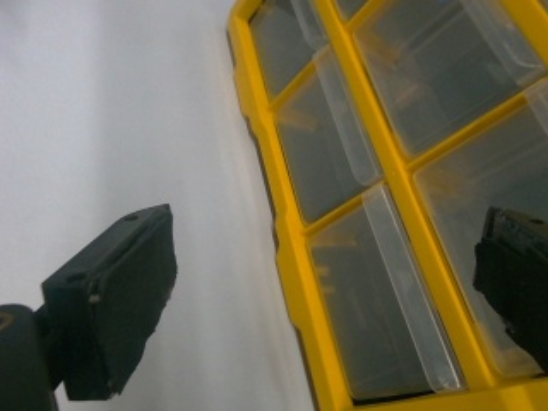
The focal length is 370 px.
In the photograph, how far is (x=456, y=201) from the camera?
0.197m

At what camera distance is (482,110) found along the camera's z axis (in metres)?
0.190

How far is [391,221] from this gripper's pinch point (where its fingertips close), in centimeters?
11.6

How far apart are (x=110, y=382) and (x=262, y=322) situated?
0.652 ft

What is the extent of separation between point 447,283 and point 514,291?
0.120m

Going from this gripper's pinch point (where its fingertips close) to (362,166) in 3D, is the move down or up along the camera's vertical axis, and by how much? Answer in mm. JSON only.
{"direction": "up", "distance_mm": 31}

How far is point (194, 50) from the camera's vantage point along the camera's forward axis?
349 millimetres

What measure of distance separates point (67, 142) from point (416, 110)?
0.697 ft

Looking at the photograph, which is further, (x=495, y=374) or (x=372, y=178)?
(x=372, y=178)

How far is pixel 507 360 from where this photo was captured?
6.67 inches

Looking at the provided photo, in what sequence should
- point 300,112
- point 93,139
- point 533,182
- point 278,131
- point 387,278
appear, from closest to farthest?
point 533,182
point 387,278
point 93,139
point 300,112
point 278,131

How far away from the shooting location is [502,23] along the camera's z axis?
181 millimetres

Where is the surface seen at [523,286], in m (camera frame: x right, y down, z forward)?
(0.053, 0.017, 0.076)

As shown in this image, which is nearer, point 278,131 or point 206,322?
point 206,322

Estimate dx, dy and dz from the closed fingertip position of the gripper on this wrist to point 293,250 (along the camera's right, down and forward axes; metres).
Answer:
(0.002, 0.027, 0.159)

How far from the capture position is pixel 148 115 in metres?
0.278

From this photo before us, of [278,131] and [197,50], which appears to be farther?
[197,50]

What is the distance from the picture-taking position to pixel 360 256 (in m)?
0.239

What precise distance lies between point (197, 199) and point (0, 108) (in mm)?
125

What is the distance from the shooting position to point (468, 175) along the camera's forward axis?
0.636ft

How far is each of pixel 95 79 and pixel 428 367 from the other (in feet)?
0.911

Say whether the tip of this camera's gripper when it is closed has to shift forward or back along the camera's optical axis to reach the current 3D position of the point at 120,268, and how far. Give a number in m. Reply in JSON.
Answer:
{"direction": "back", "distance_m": 0.045}

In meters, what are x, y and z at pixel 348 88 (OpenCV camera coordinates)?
(0.052, -0.082, 0.256)

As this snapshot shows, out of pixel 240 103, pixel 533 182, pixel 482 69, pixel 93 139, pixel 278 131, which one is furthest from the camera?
pixel 240 103

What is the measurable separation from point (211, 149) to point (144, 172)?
6.5 centimetres

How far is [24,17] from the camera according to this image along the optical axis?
0.252 metres

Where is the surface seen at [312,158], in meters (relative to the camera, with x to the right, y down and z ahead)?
(0.030, -0.036, 0.285)
